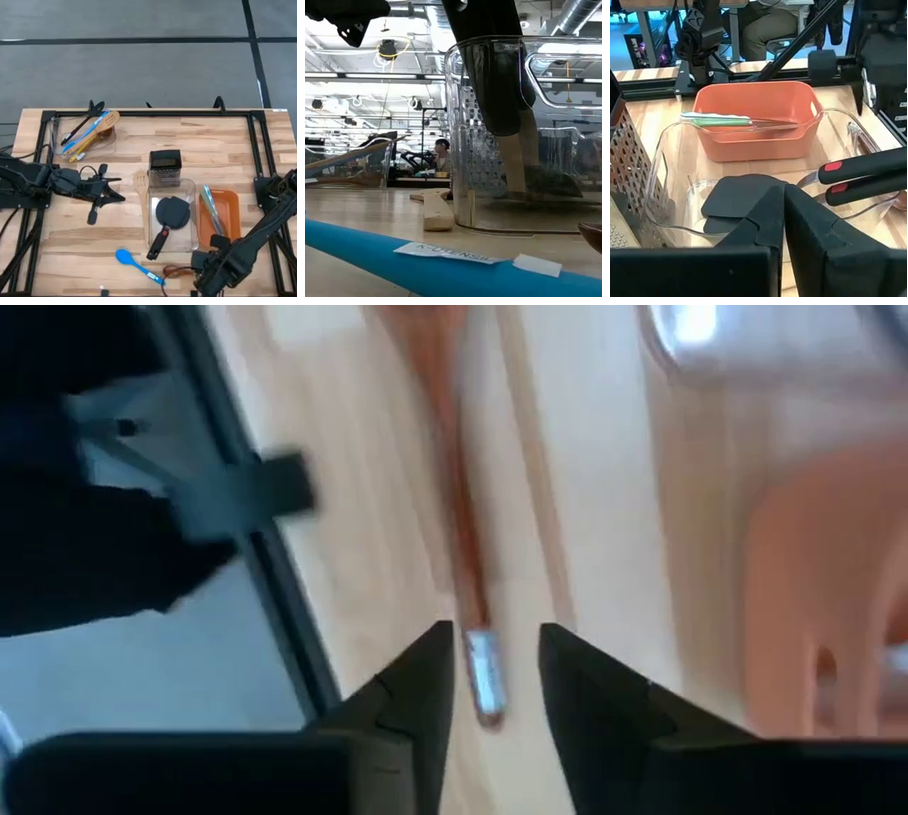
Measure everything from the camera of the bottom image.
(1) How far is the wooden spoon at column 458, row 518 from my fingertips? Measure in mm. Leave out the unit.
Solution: 74
